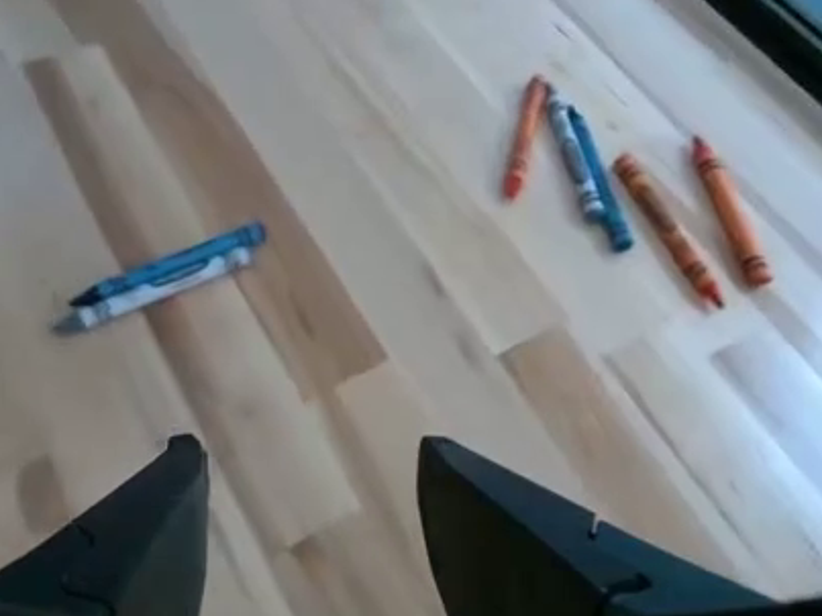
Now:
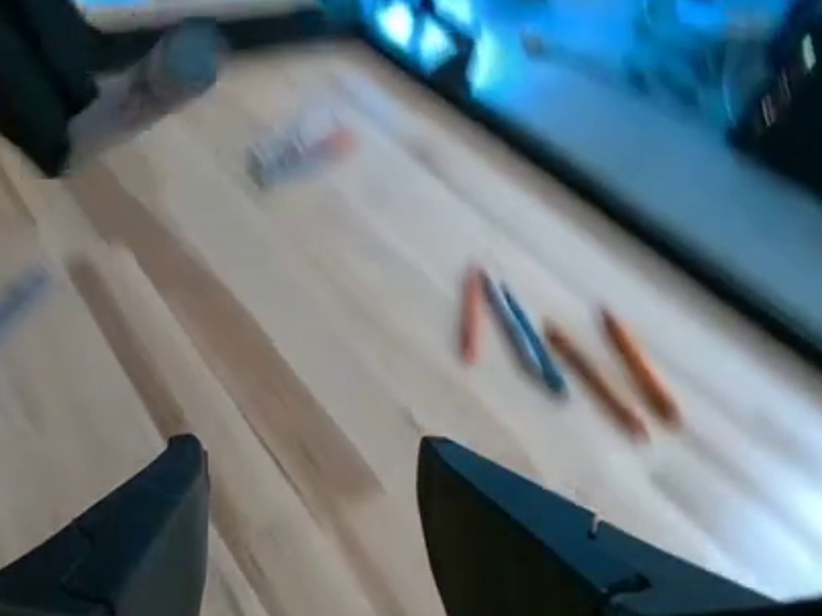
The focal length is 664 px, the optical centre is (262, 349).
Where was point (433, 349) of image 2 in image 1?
[469, 182]
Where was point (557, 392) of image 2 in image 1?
[617, 241]
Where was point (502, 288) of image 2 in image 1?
[569, 107]
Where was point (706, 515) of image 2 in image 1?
[774, 404]
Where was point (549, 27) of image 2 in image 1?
out of view
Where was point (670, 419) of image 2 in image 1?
[752, 282]
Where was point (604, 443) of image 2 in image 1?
[663, 304]
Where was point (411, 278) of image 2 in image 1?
[453, 89]
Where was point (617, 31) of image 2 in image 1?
out of view
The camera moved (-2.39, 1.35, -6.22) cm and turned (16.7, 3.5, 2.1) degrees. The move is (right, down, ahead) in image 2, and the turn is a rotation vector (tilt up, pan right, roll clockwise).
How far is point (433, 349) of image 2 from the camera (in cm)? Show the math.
Same point in image 1: (469, 182)
Lens distortion: small
Without the rotation = (469, 182) rotated by (-16.7, -3.5, -2.1) degrees = (417, 374)
Disparity in y = 374 - 349 = 25 px
Pixels from centre = 374 - 349 = 25 px
Depth = (focal length * move down - pixels from centre * move ahead) / disparity = (664 * 1.35 - 25 * (-6.22)) / 25 = (896.4 - (-155.5)) / 25 = 1051.9 / 25 = 42.1 cm
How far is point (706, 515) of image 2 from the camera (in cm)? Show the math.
Same point in image 1: (774, 404)
Lens distortion: small
Without the rotation = (774, 404) rotated by (-16.7, -3.5, -2.1) degrees = (747, 583)
Disparity in y = 583 - 515 = 68 px
Pixels from centre = 583 - 349 = 234 px
Depth = (focal length * move down - pixels from centre * move ahead) / disparity = (664 * 1.35 - 234 * (-6.22)) / 68 = (896.4 - (-1455.48)) / 68 = 2351.88 / 68 = 34.6 cm
